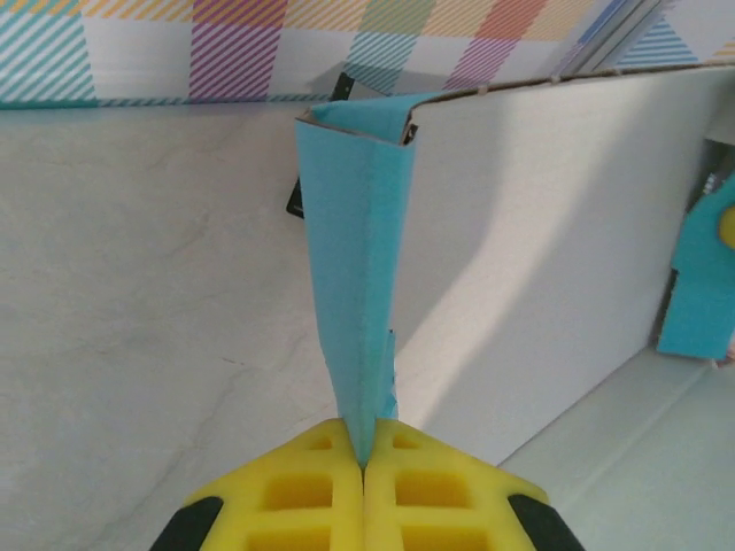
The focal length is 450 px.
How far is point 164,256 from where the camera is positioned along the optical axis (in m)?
0.384

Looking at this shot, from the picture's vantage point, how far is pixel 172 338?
1.173ft

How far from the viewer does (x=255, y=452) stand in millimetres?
343

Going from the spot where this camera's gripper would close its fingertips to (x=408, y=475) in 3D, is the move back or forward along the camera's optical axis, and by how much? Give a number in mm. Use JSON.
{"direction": "back", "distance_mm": 22}

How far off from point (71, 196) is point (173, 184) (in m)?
0.083

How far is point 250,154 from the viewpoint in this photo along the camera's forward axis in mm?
465

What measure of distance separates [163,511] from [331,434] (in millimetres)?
290

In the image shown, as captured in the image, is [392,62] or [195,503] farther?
[392,62]

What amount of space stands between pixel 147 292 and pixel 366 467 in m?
0.343

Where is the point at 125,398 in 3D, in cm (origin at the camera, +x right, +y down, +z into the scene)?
(-17.2, 8.9, 32.7)

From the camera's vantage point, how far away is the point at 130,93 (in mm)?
445

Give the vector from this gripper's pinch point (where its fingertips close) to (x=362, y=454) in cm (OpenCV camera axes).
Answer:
(-0.1, -0.6, -1.9)

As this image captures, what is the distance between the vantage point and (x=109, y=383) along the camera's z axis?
1.073 ft

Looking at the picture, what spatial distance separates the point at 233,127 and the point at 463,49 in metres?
0.325

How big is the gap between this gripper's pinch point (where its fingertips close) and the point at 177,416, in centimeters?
28.7

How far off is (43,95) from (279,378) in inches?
13.36

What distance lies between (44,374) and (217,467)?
139mm

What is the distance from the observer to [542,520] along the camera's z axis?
0.058 meters

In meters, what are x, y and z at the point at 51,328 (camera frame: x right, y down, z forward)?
(-0.228, 0.038, 0.329)

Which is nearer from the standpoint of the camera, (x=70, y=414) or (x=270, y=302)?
(x=70, y=414)

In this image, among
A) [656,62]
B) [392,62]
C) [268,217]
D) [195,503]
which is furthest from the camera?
[656,62]

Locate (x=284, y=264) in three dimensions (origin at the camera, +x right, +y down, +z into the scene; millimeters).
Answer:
(-72, -12, 423)

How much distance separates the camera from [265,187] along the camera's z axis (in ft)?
1.487

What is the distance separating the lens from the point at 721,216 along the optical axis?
181 millimetres

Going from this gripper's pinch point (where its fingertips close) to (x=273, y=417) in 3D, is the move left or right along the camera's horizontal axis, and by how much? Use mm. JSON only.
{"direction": "left", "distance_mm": 70}

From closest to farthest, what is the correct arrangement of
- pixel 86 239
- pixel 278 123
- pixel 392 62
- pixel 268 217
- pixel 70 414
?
pixel 70 414, pixel 86 239, pixel 268 217, pixel 278 123, pixel 392 62
